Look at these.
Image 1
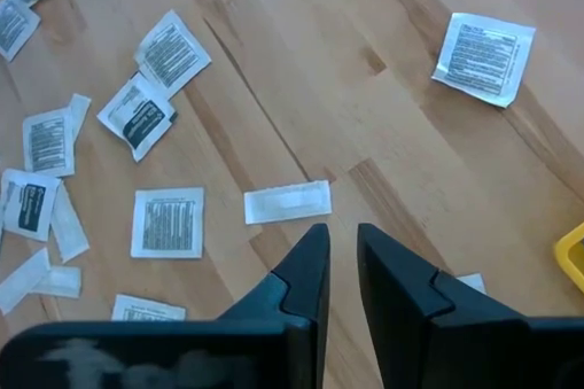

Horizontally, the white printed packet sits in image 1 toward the right.
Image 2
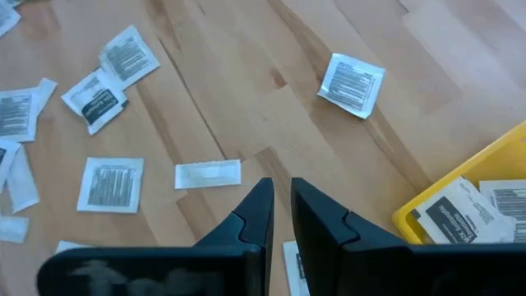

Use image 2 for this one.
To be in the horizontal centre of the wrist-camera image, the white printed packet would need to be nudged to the left.
